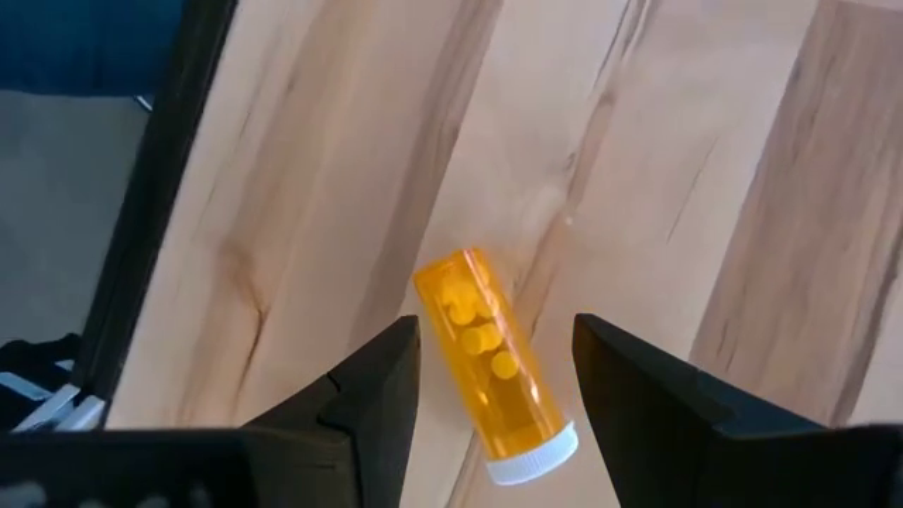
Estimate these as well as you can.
- Project the fingertip-to-orange white-capped pill bottle at pixel [493, 369] vector onto the approach axis: how long is it (cm)?
= 0.8
- What is the up/down distance the TCP must travel in the tool frame to align with the orange white-capped pill bottle at pixel [493, 369] (cm)? Count up as positive.
= -1.6
- Give the lateral move that would center the gripper on the orange white-capped pill bottle at pixel [493, 369]. Answer in cm. Count left as positive.
= 0.2
